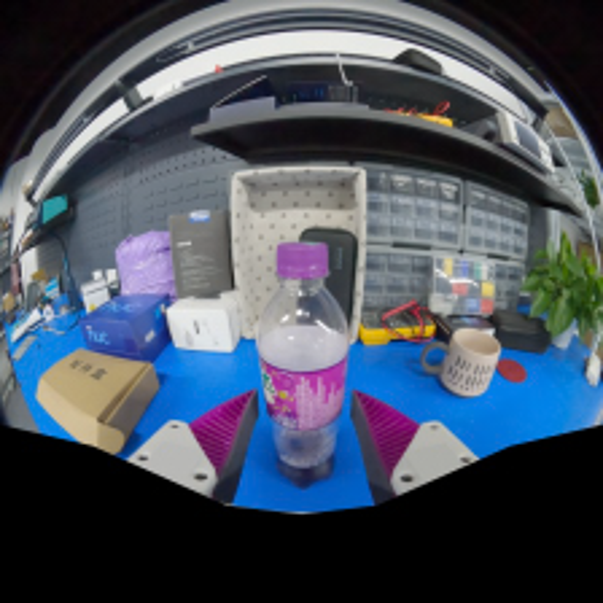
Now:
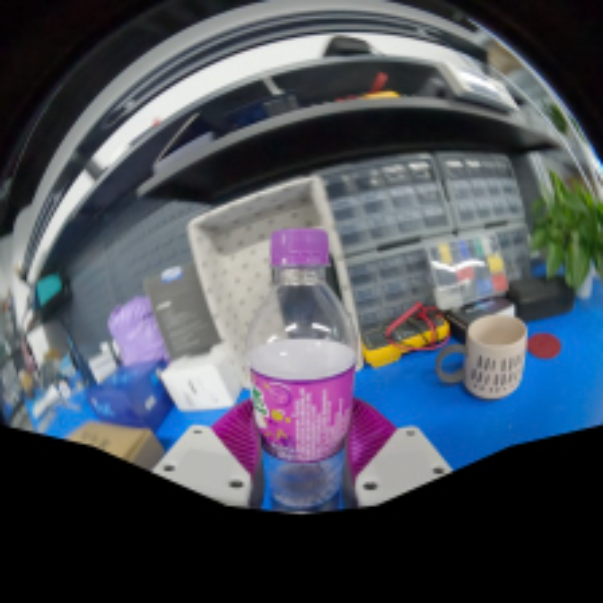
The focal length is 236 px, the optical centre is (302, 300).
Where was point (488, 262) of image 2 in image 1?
[481, 286]
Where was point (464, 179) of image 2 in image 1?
[483, 210]
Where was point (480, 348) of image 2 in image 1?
[461, 350]
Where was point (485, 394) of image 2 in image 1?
[456, 389]
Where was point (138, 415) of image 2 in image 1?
[137, 348]
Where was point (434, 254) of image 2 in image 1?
[439, 264]
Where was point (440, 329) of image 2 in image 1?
[428, 328]
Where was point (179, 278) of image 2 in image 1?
[205, 221]
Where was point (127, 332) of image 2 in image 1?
[136, 263]
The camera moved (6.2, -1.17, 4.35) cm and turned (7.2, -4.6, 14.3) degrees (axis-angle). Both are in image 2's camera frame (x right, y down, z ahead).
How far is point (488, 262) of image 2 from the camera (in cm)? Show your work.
Same point in image 1: (481, 286)
Lens distortion: too large to triangulate
Estimated depth ~ 37.1 cm
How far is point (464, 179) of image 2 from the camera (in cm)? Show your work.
Same point in image 1: (483, 210)
Lens distortion: too large to triangulate
Estimated depth ~ 37.8 cm
